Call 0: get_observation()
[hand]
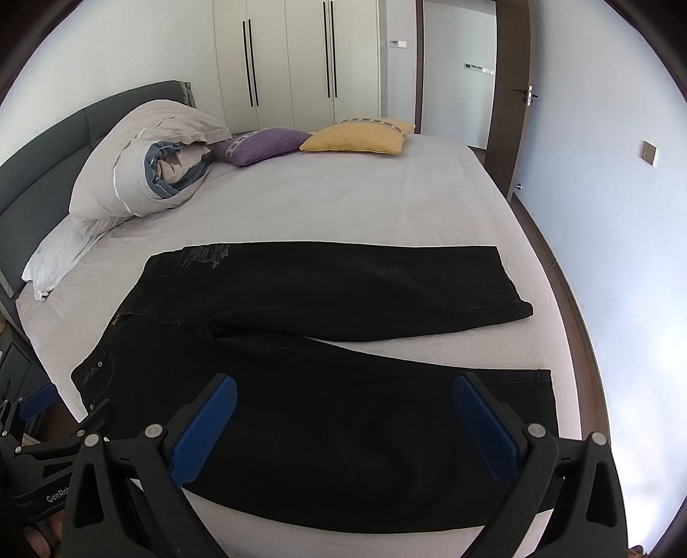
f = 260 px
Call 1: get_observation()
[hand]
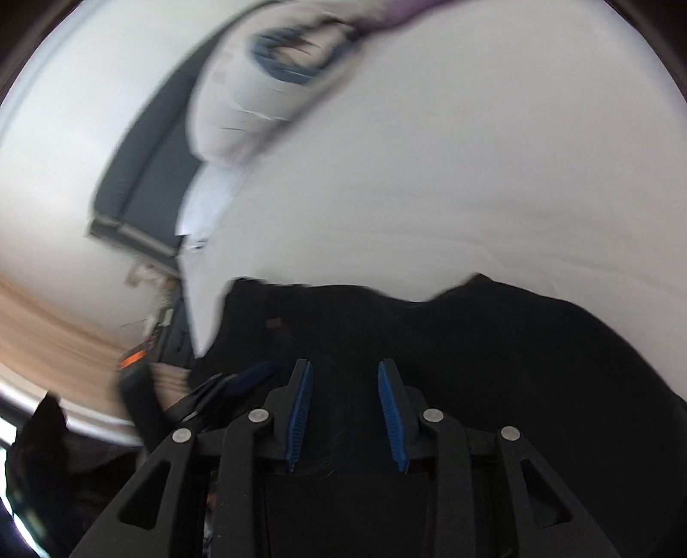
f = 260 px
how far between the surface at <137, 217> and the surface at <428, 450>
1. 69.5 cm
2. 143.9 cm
2
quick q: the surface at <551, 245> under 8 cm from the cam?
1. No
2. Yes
1
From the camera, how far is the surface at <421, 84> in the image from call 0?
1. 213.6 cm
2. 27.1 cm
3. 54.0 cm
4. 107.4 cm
1
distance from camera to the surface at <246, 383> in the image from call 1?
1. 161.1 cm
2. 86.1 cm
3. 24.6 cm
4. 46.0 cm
3
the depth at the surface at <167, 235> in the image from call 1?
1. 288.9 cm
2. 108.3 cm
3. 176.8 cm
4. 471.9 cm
2
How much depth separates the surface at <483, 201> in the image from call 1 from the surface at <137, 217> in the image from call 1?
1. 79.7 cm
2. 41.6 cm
1
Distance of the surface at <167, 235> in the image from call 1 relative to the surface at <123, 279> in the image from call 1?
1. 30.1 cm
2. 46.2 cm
2
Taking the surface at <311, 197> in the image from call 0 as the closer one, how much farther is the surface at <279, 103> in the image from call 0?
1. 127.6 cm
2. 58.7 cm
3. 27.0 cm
1
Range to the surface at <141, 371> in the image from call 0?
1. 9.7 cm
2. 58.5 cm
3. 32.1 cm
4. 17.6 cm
3
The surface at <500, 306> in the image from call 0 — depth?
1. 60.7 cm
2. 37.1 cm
2
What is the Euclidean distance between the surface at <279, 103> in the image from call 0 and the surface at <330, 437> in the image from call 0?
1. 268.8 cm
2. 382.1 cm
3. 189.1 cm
1
